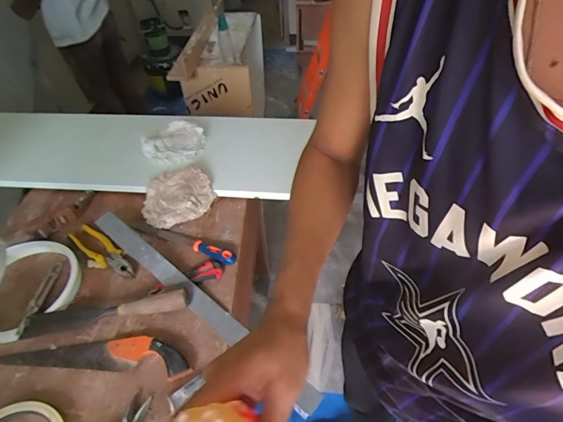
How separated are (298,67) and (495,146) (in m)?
2.669

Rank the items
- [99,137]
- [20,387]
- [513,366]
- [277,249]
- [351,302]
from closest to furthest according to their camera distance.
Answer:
[513,366] → [351,302] → [20,387] → [99,137] → [277,249]

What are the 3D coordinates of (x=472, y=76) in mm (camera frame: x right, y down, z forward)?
(115, -81, 216)

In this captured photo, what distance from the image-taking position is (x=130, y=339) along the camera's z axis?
656mm

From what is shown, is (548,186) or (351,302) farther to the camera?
(351,302)

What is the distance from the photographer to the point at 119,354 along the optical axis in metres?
0.646

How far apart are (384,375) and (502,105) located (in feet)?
1.295

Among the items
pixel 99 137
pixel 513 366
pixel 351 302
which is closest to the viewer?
pixel 513 366

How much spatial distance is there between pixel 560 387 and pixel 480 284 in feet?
0.250

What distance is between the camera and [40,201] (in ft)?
3.057

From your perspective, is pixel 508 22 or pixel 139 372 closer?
pixel 508 22

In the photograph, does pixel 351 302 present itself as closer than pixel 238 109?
Yes

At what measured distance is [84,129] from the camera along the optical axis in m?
1.011

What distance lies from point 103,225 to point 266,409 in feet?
2.127

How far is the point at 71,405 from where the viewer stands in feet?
1.974

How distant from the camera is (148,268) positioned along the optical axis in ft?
2.447

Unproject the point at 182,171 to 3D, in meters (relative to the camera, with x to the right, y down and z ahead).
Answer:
(-0.249, -0.100, 0.904)

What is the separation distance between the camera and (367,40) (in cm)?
27.2

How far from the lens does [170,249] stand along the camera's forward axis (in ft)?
2.633

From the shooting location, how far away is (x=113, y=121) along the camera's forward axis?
1091 millimetres

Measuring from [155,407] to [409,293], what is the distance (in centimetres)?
47.1

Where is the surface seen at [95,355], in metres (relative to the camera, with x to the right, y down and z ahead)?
(-0.338, 0.263, 0.652)

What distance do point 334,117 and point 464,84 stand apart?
0.179 meters
